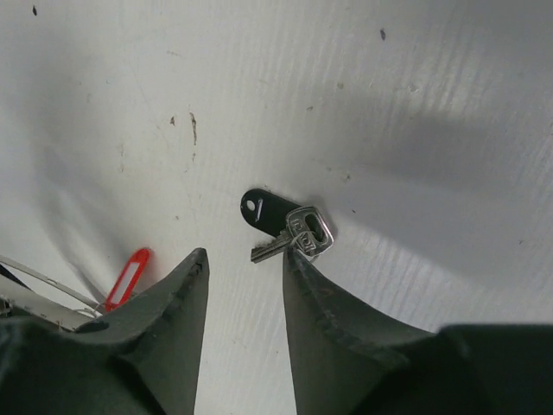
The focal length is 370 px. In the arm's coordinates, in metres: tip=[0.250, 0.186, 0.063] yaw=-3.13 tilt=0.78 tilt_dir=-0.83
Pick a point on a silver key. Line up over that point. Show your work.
Silver key: at (308, 233)
Going straight down, the gripper lands at: (298, 221)
Error right in the picture ≈ 0.005 m
Error up in the picture ≈ -0.005 m
Picture right, in the arm's axes = (cos(yaw), sin(yaw)) = (cos(-3.13), sin(-3.13)) = (-1.000, -0.012)
Picture up, in the arm's axes = (-sin(yaw), cos(yaw)) = (0.012, -1.000)
Move = error right × picture right + error up × picture up = 0.005 × (-1.000, -0.012) + (-0.005) × (0.012, -1.000) = (-0.005, 0.005) m
Target = tip + move = (0.250, 0.186) + (-0.005, 0.005) = (0.245, 0.191) m
Length of the move = √((-0.005)² + 0.005²) = 0.007 m
Already lined up (within 0.02 m)? 0.007 < 0.02, so yes
